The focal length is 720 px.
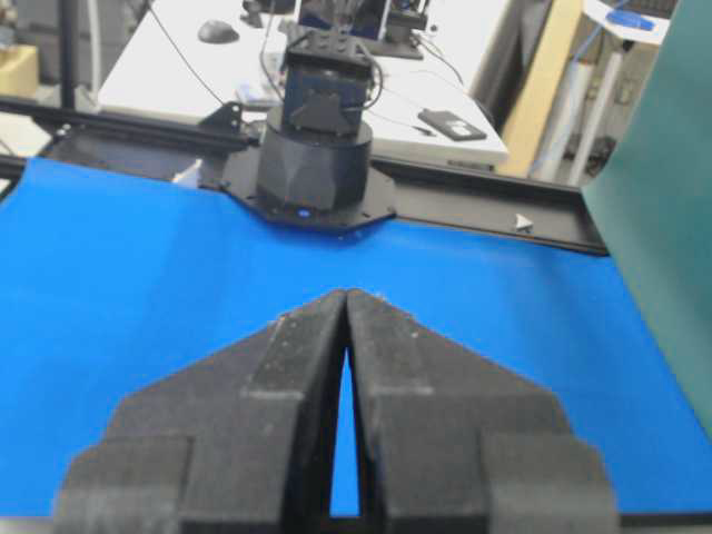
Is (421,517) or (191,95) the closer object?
(421,517)

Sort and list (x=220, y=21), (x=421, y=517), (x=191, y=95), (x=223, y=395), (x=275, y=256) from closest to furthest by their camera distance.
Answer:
(x=421, y=517)
(x=223, y=395)
(x=275, y=256)
(x=191, y=95)
(x=220, y=21)

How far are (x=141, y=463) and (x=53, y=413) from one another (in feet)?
1.50

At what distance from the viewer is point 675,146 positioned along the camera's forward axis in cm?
67.3

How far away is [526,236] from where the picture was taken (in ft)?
2.82

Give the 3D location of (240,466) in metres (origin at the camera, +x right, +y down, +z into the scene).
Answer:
(-0.013, 0.022, 0.082)

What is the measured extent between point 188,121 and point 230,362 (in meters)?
0.96

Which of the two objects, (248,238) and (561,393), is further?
(248,238)

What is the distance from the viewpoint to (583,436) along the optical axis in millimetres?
574

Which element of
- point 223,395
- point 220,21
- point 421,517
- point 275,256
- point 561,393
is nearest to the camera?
point 421,517

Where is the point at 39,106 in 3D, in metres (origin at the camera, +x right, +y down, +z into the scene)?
(-0.393, -0.216, 0.910)

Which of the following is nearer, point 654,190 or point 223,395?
point 223,395

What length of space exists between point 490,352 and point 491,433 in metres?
0.57

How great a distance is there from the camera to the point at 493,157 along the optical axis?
115.7 centimetres

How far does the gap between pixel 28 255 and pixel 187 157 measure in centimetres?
29.3

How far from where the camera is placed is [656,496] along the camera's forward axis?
1.742 ft

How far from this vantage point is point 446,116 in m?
1.25

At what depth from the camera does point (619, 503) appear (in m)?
0.52

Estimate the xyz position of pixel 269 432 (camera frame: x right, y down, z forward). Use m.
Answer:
(-0.010, 0.019, 0.090)

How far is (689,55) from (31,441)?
0.63 metres

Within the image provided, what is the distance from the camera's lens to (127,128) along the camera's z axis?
923 millimetres

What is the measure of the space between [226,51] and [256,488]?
1.34 m

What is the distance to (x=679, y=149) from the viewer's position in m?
0.67
